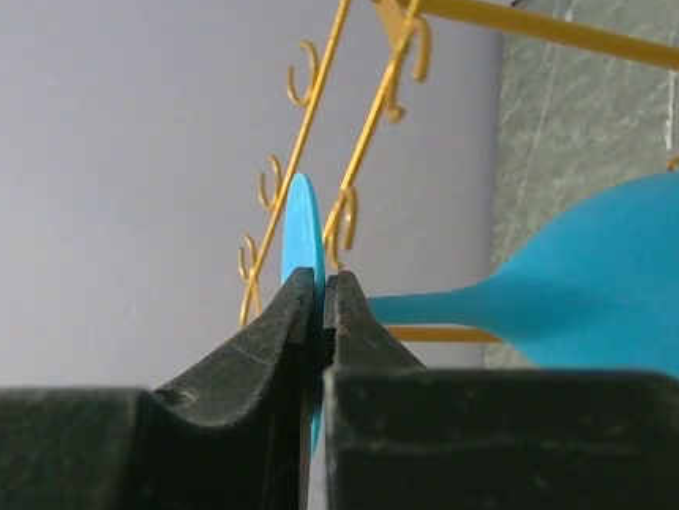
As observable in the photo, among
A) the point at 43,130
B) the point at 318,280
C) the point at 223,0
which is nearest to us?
the point at 318,280

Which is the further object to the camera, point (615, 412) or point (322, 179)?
point (322, 179)

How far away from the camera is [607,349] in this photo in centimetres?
15.8

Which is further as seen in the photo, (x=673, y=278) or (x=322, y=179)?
(x=322, y=179)

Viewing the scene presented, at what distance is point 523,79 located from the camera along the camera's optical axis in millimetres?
734

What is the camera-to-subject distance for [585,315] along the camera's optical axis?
0.160 metres

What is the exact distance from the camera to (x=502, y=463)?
3.2cm

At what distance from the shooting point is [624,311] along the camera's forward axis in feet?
0.510

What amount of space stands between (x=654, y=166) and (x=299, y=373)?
20.74 inches

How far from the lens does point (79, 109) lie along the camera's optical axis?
66.3 cm

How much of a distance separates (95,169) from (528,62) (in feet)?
1.688

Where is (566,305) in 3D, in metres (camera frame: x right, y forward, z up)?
(0.059, 0.162, -0.013)

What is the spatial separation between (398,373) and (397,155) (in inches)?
29.49

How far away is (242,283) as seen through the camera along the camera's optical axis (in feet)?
2.320

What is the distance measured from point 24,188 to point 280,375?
65.3cm

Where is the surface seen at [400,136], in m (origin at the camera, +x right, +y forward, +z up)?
(0.076, 0.772, 0.149)

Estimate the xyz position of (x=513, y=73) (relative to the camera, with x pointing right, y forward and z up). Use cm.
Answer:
(21.8, 75.6, 22.7)

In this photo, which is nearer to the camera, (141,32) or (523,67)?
(141,32)

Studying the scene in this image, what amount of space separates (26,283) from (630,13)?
65.8 cm

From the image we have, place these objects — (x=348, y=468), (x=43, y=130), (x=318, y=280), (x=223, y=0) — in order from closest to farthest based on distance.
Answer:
(x=348, y=468)
(x=318, y=280)
(x=43, y=130)
(x=223, y=0)

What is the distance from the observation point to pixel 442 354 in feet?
2.532

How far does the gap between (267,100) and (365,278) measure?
0.792 feet

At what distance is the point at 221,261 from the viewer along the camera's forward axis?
0.701 meters
